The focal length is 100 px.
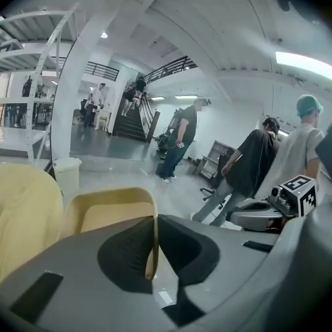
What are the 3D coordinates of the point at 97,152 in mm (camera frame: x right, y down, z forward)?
(-1186, -231, 1439)

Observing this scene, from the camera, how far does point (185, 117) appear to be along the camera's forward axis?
1503mm

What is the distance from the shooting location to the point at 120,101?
248.0cm

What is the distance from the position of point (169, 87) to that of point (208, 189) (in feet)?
13.541

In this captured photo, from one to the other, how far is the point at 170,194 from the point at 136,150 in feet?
4.549

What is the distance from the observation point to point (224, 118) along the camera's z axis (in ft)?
9.141

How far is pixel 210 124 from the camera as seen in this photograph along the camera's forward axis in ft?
10.316

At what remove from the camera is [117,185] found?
4.547 ft

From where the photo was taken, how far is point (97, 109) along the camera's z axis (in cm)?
271.6

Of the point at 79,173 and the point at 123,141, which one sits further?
the point at 123,141

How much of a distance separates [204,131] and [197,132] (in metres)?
0.261

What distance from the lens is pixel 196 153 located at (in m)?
3.494

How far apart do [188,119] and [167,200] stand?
1.377m

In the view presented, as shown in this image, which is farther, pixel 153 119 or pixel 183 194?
pixel 153 119

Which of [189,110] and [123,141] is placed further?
[123,141]

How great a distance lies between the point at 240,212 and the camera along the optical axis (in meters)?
0.148

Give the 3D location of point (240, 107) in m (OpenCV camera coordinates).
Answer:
(2.333, -1.793, 2.385)
